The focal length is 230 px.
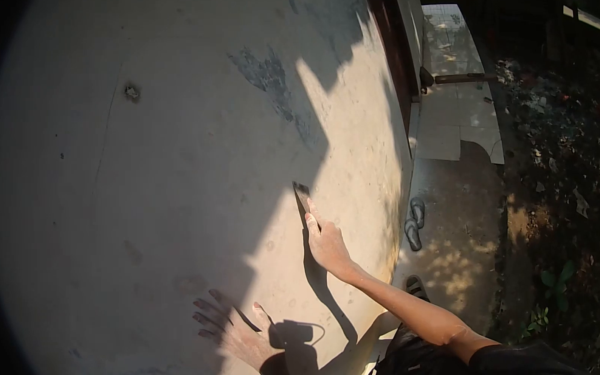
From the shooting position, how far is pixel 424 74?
6.952 feet

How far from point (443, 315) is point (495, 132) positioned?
2009mm

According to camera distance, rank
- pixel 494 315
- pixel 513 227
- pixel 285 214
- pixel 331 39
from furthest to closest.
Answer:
pixel 513 227
pixel 494 315
pixel 331 39
pixel 285 214

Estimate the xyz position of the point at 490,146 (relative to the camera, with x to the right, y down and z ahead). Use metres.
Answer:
(1.564, -0.350, 1.437)

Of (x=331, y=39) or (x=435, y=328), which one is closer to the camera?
(x=435, y=328)

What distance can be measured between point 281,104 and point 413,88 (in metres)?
2.131

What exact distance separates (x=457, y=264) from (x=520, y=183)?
1.278 m

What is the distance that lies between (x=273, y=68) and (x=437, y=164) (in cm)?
171.5

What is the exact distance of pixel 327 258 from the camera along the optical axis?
14.96 inches

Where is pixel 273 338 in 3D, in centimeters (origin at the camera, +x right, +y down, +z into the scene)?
(-5.1, 23.7, 31.1)

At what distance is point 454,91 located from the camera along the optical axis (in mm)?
1901

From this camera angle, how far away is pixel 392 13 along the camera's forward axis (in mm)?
1284

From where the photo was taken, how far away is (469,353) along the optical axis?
0.662ft

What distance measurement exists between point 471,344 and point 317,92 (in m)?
0.589

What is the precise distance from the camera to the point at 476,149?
1.526 meters

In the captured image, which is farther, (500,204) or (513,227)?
(513,227)

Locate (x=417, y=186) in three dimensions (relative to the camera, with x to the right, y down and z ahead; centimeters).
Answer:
(92.0, -0.9, 166.5)

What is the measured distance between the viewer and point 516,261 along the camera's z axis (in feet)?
4.039

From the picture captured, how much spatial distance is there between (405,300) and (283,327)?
0.938 ft

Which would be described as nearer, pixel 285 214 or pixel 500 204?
pixel 285 214

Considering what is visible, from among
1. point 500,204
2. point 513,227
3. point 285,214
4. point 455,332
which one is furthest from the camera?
point 513,227

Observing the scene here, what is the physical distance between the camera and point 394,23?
4.466 ft

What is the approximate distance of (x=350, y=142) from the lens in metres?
0.683
